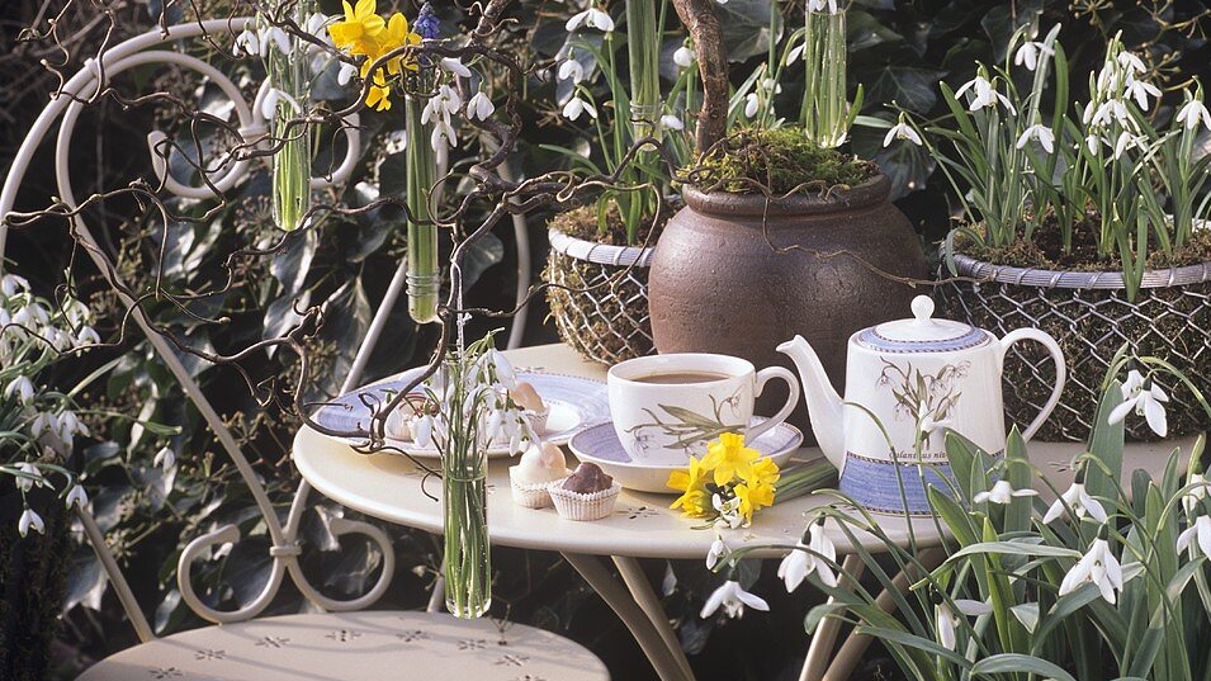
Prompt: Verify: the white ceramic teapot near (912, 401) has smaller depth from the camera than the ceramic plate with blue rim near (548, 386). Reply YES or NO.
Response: YES

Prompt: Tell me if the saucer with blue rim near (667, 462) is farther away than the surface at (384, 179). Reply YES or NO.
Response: NO

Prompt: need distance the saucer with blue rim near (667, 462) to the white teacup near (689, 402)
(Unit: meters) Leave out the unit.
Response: 0.050

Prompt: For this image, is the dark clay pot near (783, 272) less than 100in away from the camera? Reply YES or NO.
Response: YES

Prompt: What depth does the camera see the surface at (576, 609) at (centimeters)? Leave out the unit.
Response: 240.9

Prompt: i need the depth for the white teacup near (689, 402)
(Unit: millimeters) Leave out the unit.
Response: 1696

